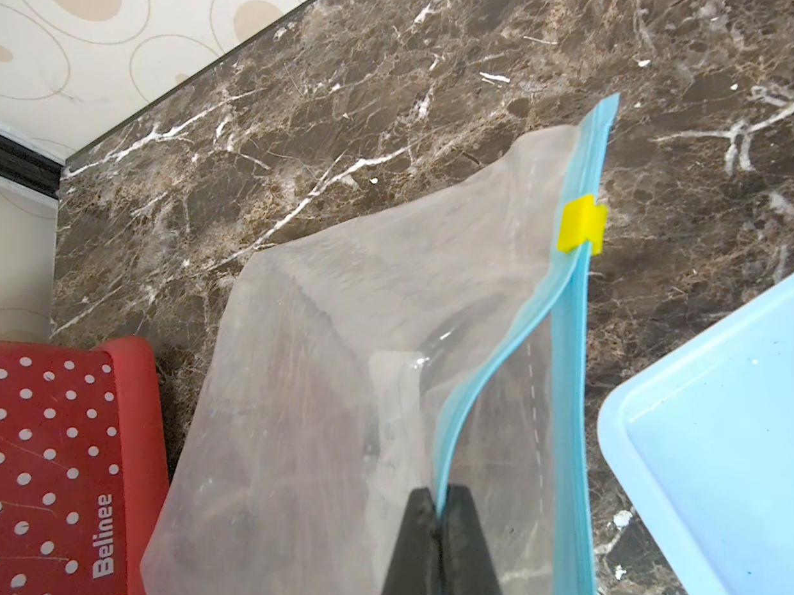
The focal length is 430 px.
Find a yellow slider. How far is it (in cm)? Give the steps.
Pixel: (581, 224)
Edge pixels: (580, 245), (587, 195)
Size in pixels = sqrt((587 - 580)^2 + (245 - 195)^2) = 50 px
Physical size ≈ 1.4 cm
Distance from the camera = focal length * physical size / size in pixels = 430 * 1.4 / 50 = 12.0 cm
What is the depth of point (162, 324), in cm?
37.2
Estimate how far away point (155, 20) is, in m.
0.44
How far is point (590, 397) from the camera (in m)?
0.24
